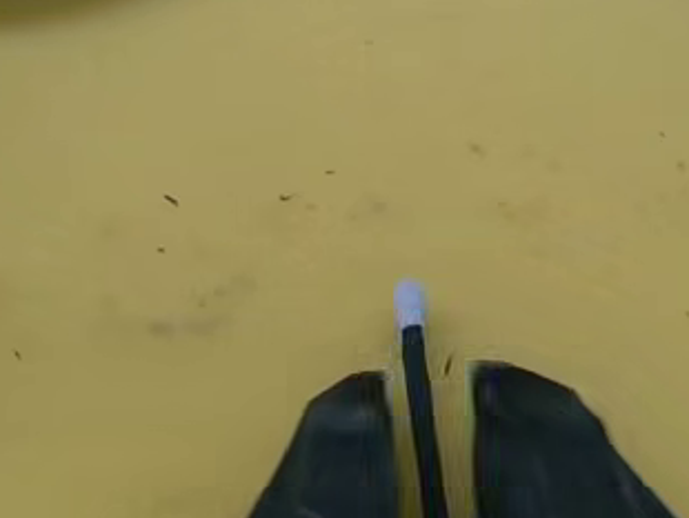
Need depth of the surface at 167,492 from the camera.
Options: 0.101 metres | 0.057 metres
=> 0.101 metres
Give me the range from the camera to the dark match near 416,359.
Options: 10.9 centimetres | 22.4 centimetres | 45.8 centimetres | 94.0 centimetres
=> 10.9 centimetres
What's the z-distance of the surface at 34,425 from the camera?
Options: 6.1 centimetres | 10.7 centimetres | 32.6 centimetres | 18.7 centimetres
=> 10.7 centimetres
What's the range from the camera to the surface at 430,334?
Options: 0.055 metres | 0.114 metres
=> 0.114 metres
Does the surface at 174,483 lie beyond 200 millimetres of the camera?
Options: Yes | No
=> No
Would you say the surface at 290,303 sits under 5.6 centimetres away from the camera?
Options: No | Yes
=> No
